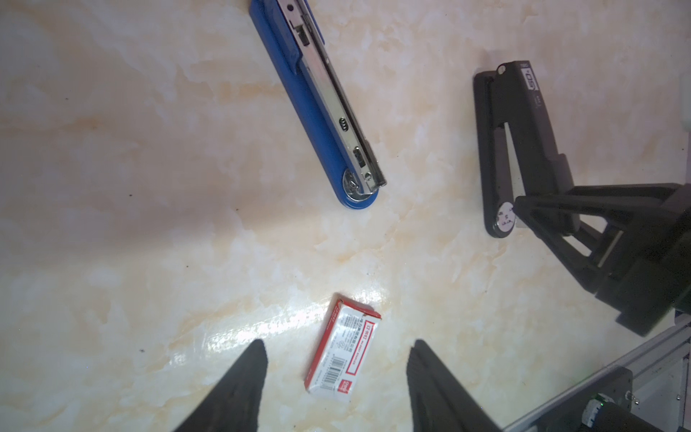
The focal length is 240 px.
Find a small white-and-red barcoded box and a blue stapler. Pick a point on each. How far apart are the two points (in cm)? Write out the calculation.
Small white-and-red barcoded box: at (344, 345), depth ≈ 19.4 cm
Blue stapler: at (284, 20), depth ≈ 14.4 cm
Difference across the image ≈ 20.9 cm
Depth difference = 19.4 - 14.4 = 5.0 cm
Distance = sqrt(difference across the image^2 + depth difference^2) = sqrt(20.9^2 + 5.0^2) = 21.5 cm
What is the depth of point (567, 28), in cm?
27.0
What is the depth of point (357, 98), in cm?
19.4
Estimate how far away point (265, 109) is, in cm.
17.1
